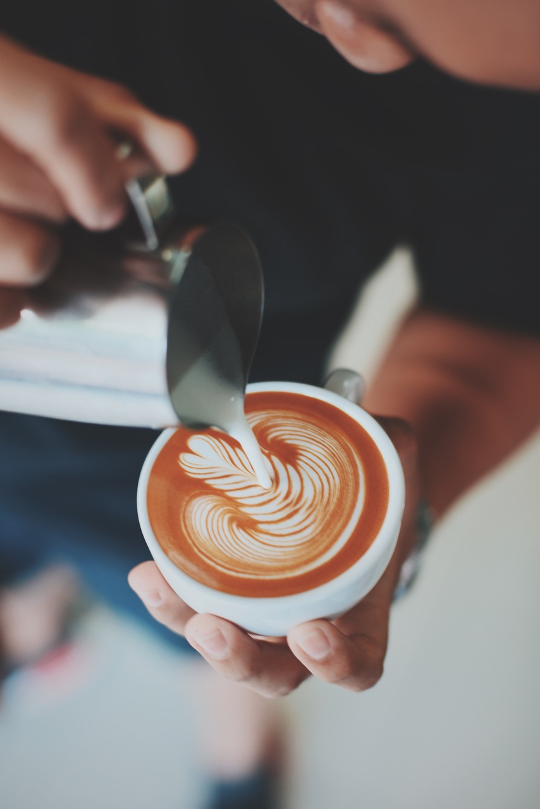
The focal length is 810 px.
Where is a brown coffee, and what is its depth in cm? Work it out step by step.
Location: (277, 516)
Edges: (152, 526), (386, 471)
Apparent size = sqrt((386 - 152)^2 + (526 - 471)^2) = 240 px
Physical size ≈ 10.0 cm
Distance = focal length * physical size / apparent size = 810 * 10.0 / 240 = 33.8 cm
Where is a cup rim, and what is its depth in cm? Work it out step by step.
Location: (334, 583)
Edges: (147, 541), (404, 478)
Apparent size = sqrt((404 - 147)^2 + (541 - 478)^2) = 265 px
Physical size ≈ 10.4 cm
Distance = focal length * physical size / apparent size = 810 * 10.4 / 265 = 31.8 cm
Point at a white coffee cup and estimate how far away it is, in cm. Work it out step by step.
Location: (317, 595)
Edges: (193, 607), (401, 471)
Apparent size = sqrt((401 - 193)^2 + (607 - 471)^2) = 249 px
Physical size ≈ 9.4 cm
Distance = focal length * physical size / apparent size = 810 * 9.4 / 249 = 30.6 cm
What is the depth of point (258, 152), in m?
0.420
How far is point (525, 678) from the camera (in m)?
0.457
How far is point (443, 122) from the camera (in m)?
0.420
